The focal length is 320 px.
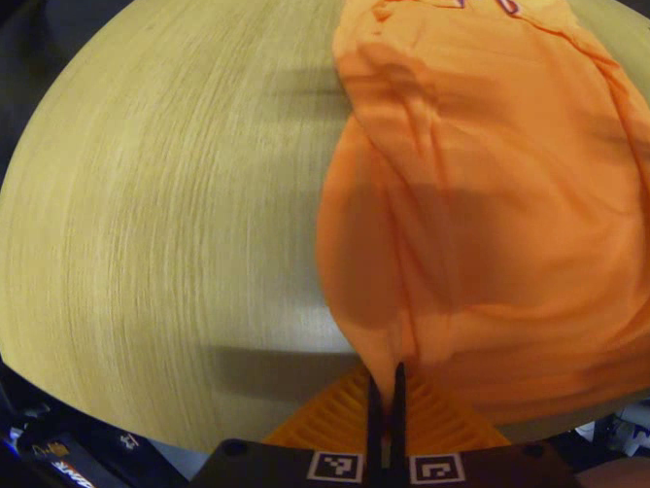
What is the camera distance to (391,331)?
140 mm

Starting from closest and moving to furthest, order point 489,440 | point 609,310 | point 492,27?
point 489,440
point 609,310
point 492,27

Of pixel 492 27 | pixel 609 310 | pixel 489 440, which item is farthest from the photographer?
pixel 492 27

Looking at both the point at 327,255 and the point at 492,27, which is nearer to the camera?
the point at 327,255

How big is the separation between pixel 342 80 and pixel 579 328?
0.23 metres

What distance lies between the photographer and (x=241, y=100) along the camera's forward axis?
18.9 centimetres

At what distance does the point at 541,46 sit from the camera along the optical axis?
175mm

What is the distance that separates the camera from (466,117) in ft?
0.54

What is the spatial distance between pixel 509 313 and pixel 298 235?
120 mm

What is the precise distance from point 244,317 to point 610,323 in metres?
0.22

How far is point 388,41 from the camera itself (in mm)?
178

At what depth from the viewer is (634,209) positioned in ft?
0.45

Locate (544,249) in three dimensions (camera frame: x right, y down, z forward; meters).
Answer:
(0.119, 0.003, 0.139)

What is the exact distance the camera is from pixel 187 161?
18.3cm

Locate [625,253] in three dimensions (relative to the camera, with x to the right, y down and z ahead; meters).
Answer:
(0.190, 0.007, 0.130)

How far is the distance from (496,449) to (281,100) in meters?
0.23

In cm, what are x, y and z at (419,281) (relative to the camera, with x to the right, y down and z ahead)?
(4.5, 2.1, 14.5)

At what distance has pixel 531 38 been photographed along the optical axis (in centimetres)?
17.8

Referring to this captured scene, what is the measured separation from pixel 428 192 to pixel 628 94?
243 mm

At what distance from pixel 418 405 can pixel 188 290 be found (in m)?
0.14

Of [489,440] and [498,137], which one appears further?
[498,137]

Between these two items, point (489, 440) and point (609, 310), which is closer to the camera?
point (489, 440)

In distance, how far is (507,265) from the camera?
0.461 ft
